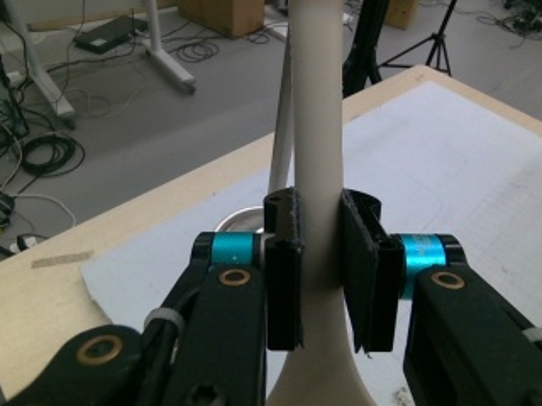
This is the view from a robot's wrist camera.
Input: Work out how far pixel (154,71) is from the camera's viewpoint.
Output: 1.98m
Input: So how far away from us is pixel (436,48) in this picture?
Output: 1.81m
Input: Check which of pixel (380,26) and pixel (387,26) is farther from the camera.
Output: Pixel (387,26)
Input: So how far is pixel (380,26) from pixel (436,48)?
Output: 0.45m
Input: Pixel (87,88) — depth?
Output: 1.81m
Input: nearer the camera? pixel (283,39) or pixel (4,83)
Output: Pixel (4,83)
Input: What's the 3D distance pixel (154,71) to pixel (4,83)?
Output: 0.76m
